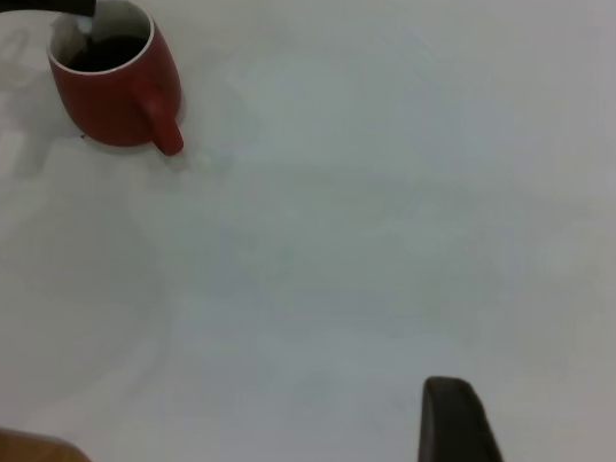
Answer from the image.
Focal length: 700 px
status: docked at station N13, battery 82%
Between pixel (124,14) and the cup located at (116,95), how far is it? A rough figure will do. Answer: approx. 73 millimetres
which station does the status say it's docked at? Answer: station N13
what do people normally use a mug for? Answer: drinking hot drinks
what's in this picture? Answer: a dark red mug sits near the top left of a pale, mostly empty surface, with a black object poking in at the bottom and something brown in the bottom left corner.
